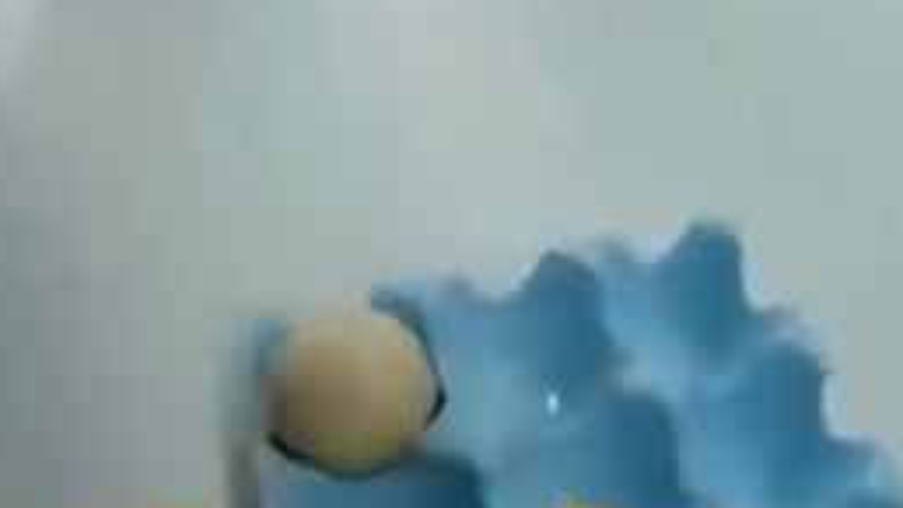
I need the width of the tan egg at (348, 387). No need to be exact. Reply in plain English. Something like 4 centimetres.
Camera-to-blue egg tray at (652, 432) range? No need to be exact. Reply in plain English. The camera is 16 centimetres from the blue egg tray at (652, 432).
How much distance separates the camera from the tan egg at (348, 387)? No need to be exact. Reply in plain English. It's roughly 15 centimetres from the lens.
